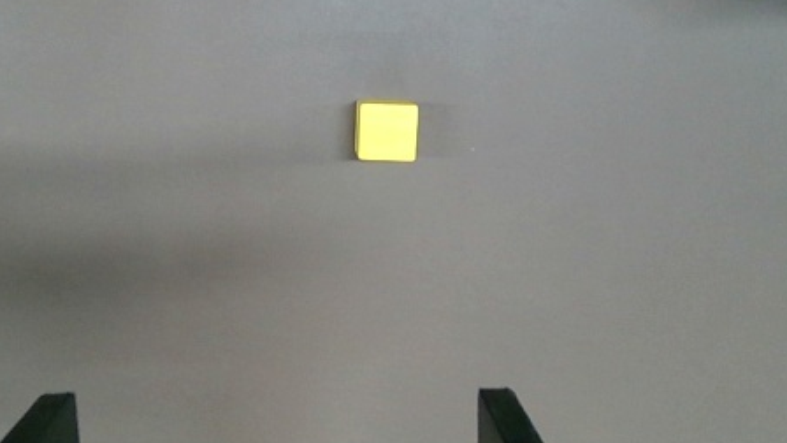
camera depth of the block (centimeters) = 59.0
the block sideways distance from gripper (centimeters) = right 7.0
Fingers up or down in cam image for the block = up
